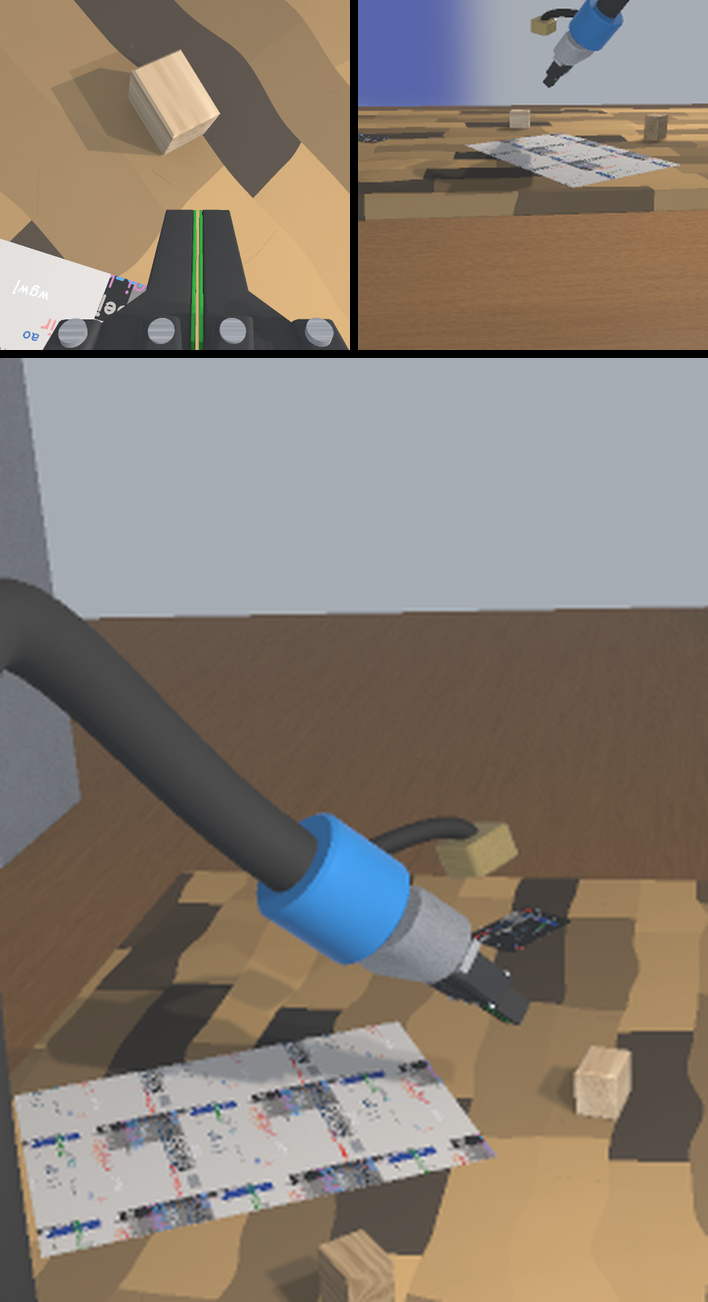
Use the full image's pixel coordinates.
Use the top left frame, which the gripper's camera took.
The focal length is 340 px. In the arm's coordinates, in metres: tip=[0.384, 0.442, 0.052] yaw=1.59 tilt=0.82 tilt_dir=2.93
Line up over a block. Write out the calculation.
Block: pixel (171, 101)
Spot straight below the gripper: (155, 240)
Offset right in the image: about 0.001 m
Offset up in the image: about 0.066 m
Image right, in the arm's axes = (cos(yaw), sin(yaw)) = (cos(1.59), sin(1.59)) = (-0.019, 1.000)
Image up, in the arm's axes = (-sin(yaw), cos(yaw)) = (-1.000, -0.019)
Move = offset right * image right + offset up * image up = 0.001 * (-0.019, 1.000) + 0.066 * (-1.000, -0.019) = (-0.066, 0.000) m
New position = tip + move = (0.384, 0.442) + (-0.066, 0.000) = (0.318, 0.442) m
Distance to move = sqrt((-0.066)^2 + 0.000^2) = 0.066 m
Lined up before moving (within 0.02 m)? 0.066 >= 0.02, so no
